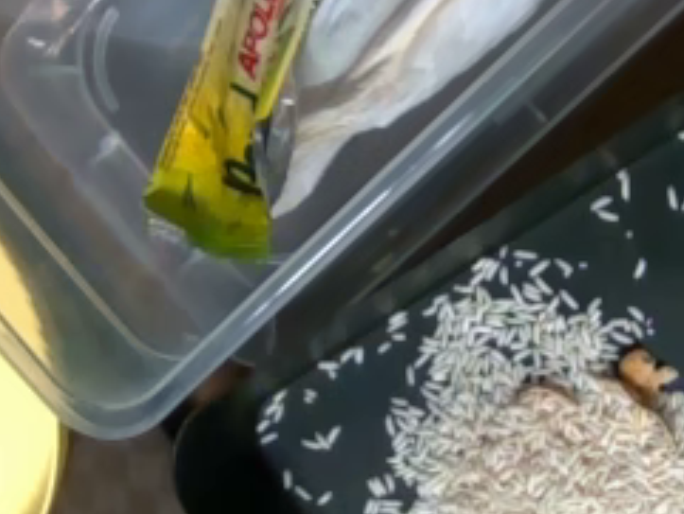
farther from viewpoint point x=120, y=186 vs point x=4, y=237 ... point x=120, y=186
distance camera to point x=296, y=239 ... 25cm
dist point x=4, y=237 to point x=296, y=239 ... 7cm
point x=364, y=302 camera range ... 28cm
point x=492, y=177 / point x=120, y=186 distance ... 12cm
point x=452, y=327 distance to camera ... 28cm
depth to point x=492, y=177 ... 27cm
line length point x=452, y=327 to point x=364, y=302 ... 3cm
